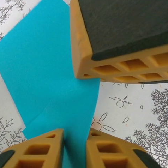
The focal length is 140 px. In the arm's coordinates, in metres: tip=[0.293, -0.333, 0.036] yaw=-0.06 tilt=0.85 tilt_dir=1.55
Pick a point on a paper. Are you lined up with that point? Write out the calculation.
Paper: at (40, 69)
Spot straight below the gripper: (73, 135)
Gap right in the image: about -0.033 m
Gap up in the image: about 0.062 m
Image right, in the arm's axes = (cos(yaw), sin(yaw)) = (cos(-0.06), sin(-0.06)) = (0.998, -0.060)
Image up, in the arm's axes = (-sin(yaw), cos(yaw)) = (0.060, 0.998)
Move = gap right * image right + gap up * image up = -0.033 * (0.998, -0.060) + 0.062 * (0.060, 0.998) = (-0.029, 0.064) m
New position = tip + move = (0.293, -0.333) + (-0.029, 0.064) = (0.264, -0.269) m
Length of the move = sqrt((-0.029)^2 + 0.064^2) = 0.070 m
Lined up (within 0.02 m)? 0.070 >= 0.02, so no
